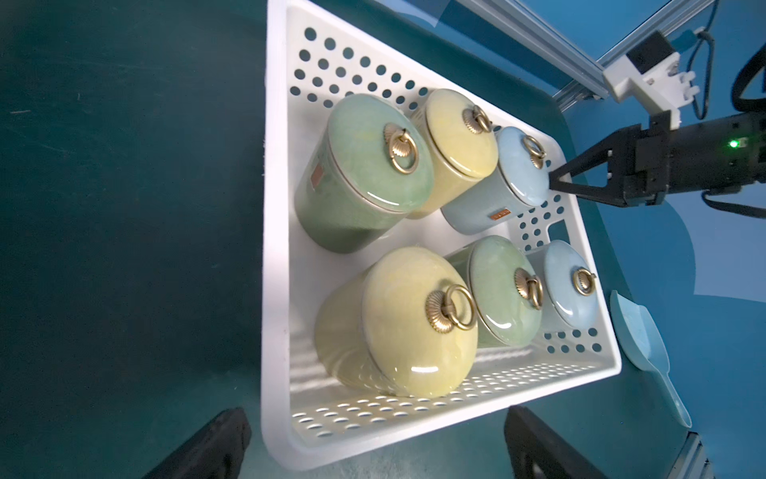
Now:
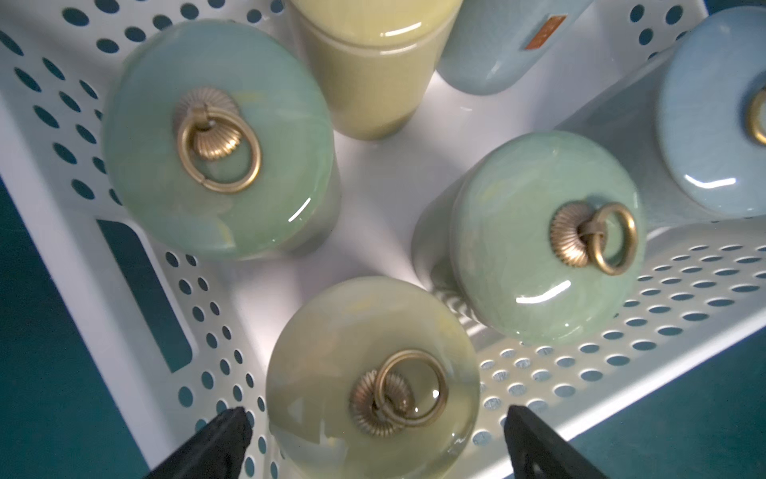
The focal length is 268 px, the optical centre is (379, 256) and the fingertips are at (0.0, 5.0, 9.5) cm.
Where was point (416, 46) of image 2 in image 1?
[463, 177]
